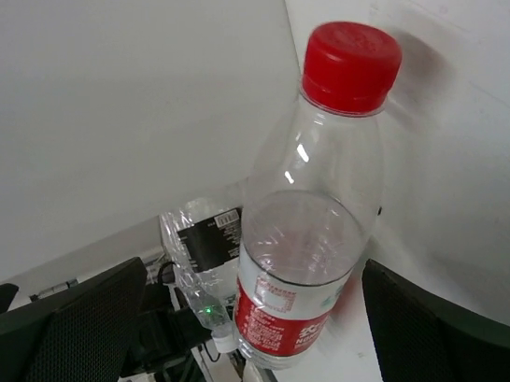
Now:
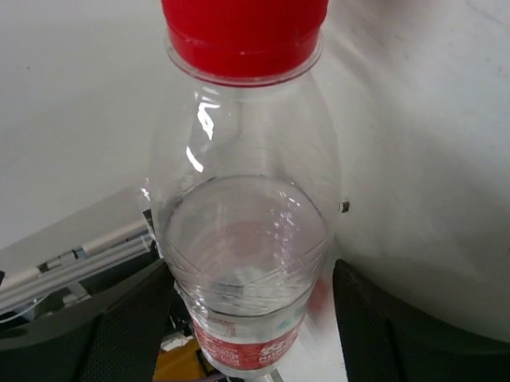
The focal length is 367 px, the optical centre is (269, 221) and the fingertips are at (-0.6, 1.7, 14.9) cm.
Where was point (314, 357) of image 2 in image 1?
[330, 358]
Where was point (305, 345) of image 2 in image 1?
[322, 347]
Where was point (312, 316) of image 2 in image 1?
[333, 315]
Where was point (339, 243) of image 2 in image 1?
[372, 244]
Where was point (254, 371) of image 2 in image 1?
[287, 358]
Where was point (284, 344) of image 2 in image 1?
[317, 329]
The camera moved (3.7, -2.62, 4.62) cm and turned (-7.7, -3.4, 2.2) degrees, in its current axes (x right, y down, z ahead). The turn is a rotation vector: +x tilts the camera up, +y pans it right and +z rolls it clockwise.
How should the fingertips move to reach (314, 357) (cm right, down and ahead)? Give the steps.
In image 1: (330, 358)
Lens distortion: small
Corrected for the turn = (330, 358) rotated by (7.7, 3.4, -2.2) degrees = (354, 303)
Shift in y = 303 - 357 = -54 px
Pixels from centre = 303 - 221 = 82 px
Depth = (focal length * move down - pixels from centre * move ahead) / shift = (367 * (-2.62) - 82 * 4.62) / (-54) = (-961.54 - 378.84) / (-54) = -1340.38 / (-54) = 24.8 cm
Right of the camera = (x - centre x) * depth / focal length = (314 - 269) * 24.8 / 367 = 3.0 cm
Down from the camera = (y - centre y) * depth / focal length = (357 - 221) * 24.8 / 367 = 9.2 cm
From the fingertips = (right, down, depth) - fingertips = (3.0, 9.2, 24.8) - (-0.6, 1.7, 14.9) = (3.6, 7.5, 9.9) cm
Would the fingertips close on that exact spot? no
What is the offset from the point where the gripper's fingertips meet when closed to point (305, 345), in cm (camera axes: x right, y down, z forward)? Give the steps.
In image 1: (322, 347)
Lens distortion: small
Corrected for the turn = (322, 347) rotated by (7.7, 3.4, -2.2) degrees = (346, 293)
Shift in y = 293 - 345 = -52 px
Pixels from centre = 293 - 221 = 72 px
Depth = (focal length * move down - pixels from centre * move ahead) / shift = (367 * (-2.62) - 72 * 4.62) / (-52) = (-961.54 - 332.64) / (-52) = -1294.18 / (-52) = 24.9 cm
Right of the camera = (x - centre x) * depth / focal length = (305 - 269) * 24.9 / 367 = 2.4 cm
Down from the camera = (y - centre y) * depth / focal length = (345 - 221) * 24.9 / 367 = 8.4 cm
From the fingertips = (right, down, depth) - fingertips = (2.4, 8.4, 24.9) - (-0.6, 1.7, 14.9) = (3.0, 6.7, 10.0) cm
Would the fingertips close on that exact spot? no
